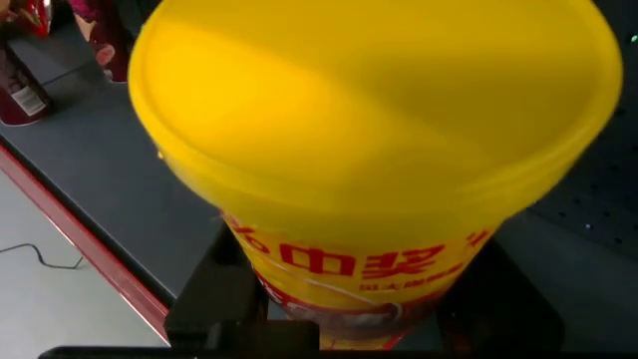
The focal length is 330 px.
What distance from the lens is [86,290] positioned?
118.5 centimetres

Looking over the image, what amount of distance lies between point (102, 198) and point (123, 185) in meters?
0.02

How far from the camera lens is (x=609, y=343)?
10.25 inches

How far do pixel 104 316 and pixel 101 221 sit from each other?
103.7 cm

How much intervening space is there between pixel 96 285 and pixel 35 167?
1013 millimetres

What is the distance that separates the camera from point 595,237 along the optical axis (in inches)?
12.62

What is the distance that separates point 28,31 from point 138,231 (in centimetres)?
57.9

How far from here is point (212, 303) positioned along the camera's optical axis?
7.1 cm

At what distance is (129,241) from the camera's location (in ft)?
1.06

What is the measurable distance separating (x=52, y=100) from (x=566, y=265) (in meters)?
0.67

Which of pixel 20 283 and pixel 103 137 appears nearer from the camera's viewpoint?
pixel 103 137

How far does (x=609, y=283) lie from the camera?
294mm

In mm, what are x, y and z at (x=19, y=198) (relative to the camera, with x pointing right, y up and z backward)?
(-1295, -82, -1419)

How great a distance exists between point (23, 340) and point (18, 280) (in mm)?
239

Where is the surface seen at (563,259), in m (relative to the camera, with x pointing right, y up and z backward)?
(0.233, -0.075, -0.308)

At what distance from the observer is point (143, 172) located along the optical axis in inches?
15.15

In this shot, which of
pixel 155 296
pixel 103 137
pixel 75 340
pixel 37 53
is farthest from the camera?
pixel 75 340

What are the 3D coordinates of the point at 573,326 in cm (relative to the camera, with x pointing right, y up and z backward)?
(21.1, -12.1, -26.8)

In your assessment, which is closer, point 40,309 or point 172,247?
point 172,247

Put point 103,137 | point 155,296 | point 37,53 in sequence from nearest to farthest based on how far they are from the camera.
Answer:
point 155,296, point 103,137, point 37,53

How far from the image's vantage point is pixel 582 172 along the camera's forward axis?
290 millimetres

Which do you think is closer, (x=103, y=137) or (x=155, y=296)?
(x=155, y=296)

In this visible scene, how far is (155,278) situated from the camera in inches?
11.77
